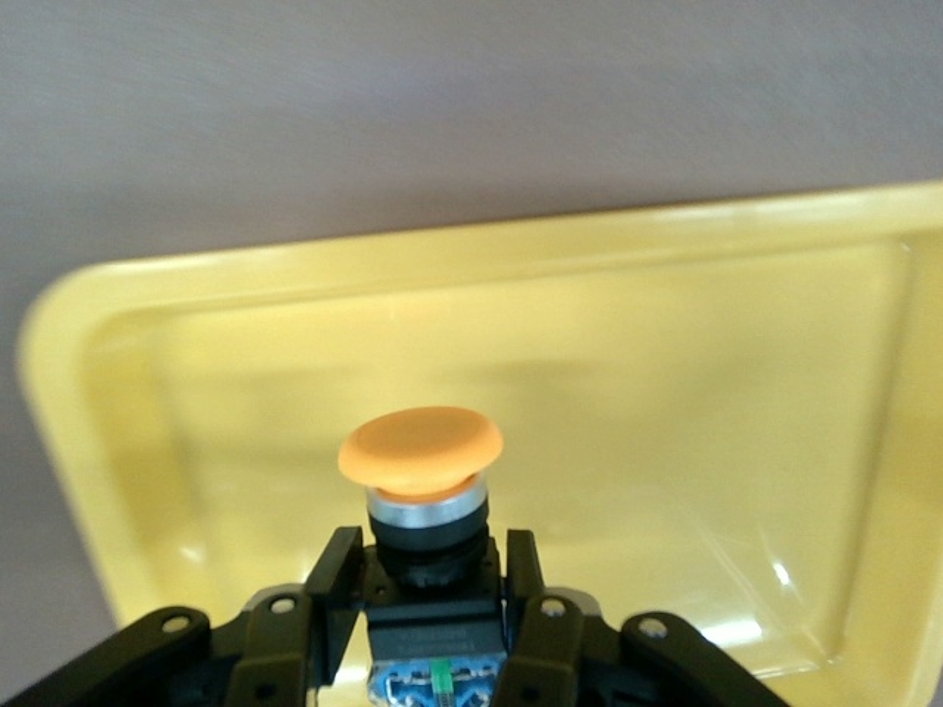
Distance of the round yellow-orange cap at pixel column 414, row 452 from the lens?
13 cm.
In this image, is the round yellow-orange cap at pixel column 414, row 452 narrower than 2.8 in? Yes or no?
Yes.
